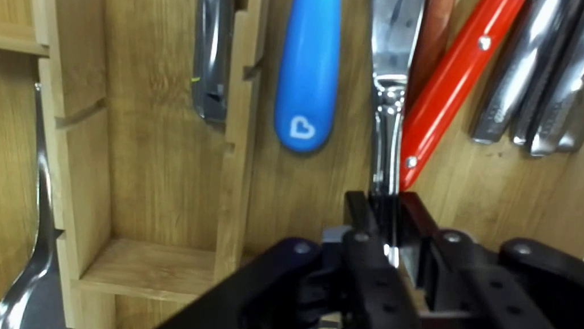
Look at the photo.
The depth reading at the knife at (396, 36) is 0.148 meters.
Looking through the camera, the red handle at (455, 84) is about 0.154 meters away.
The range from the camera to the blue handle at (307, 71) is 0.156 meters.
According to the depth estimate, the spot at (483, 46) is 0.148 meters from the camera.
